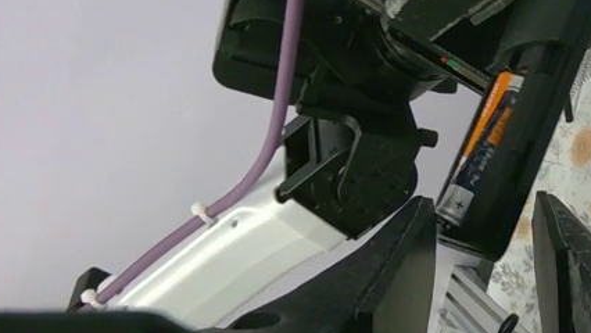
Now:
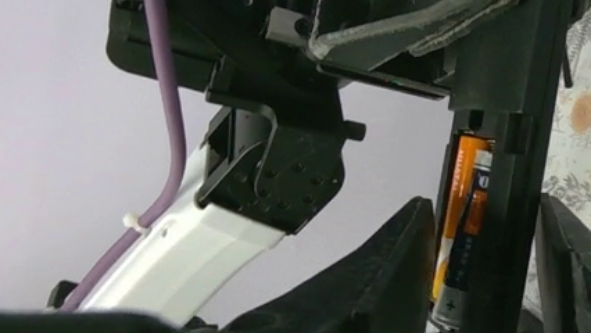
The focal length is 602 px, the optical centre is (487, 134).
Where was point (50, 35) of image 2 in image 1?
[69, 55]
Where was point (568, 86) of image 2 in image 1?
[569, 121]
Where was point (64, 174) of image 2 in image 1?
[72, 191]
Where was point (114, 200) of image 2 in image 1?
[119, 219]
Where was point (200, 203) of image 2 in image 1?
moved
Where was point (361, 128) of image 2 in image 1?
moved
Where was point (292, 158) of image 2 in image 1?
moved
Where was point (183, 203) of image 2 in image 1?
moved
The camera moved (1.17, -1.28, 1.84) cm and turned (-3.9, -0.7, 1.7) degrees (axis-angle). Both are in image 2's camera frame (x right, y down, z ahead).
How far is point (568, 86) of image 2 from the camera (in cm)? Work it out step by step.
Same point in image 1: (569, 121)
Lens distortion: small
Without the rotation = (569, 121) rotated by (3.9, 0.7, -1.7) degrees = (576, 77)
Shift in y = 77 - 86 = -9 px, too small to triangulate
Depth ~ 69.8 cm
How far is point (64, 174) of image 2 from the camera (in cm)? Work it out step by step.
Same point in image 1: (72, 191)
Lens distortion: small
Without the rotation = (72, 191) rotated by (3.9, 0.7, -1.7) degrees = (86, 162)
Shift in x = 86 - 64 = 22 px
Pixels from centre = 86 - 487 = -401 px
Depth = (focal length * move right - pixels from centre * move ahead) / shift = (602 * 1.17 - (-401) * 1.84) / 22 = (704.34 - (-737.84)) / 22 = 1442.18 / 22 = 65.6 cm
